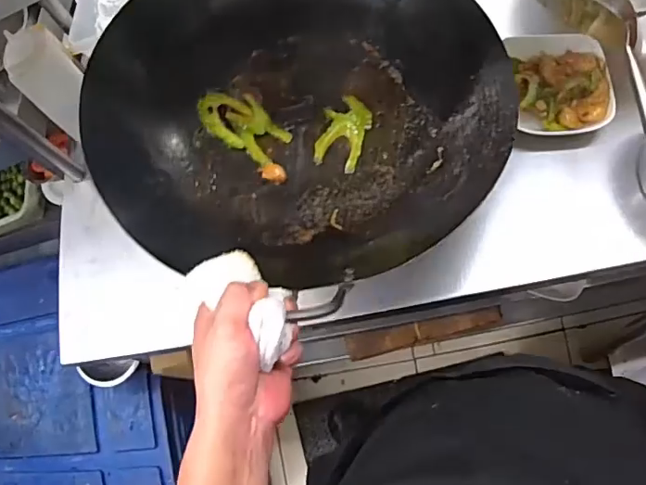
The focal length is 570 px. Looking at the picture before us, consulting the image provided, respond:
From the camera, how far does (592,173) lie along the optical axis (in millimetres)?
689

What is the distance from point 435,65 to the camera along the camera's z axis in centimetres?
61.4

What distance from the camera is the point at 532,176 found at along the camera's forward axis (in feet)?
2.324

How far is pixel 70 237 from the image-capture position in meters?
0.815

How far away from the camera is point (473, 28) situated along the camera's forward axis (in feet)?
1.911

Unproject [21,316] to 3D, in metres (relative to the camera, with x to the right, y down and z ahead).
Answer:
(-0.712, 0.160, 1.180)

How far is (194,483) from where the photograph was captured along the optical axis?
0.373m

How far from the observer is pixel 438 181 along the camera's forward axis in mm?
560

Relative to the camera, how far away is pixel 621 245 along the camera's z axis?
696 mm

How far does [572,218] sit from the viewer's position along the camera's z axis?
2.315ft
